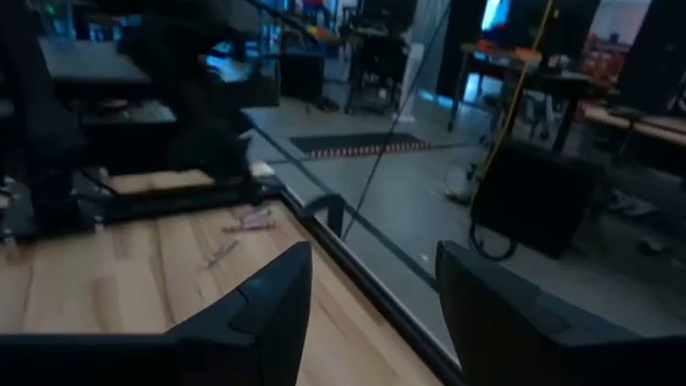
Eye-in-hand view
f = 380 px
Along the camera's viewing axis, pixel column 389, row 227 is 2.4 metres out.
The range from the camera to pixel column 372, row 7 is 4.5 metres.
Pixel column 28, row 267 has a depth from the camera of 0.5 metres.
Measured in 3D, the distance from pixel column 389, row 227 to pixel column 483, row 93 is 2.8 metres.
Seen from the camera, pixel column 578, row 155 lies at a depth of 2.4 metres.
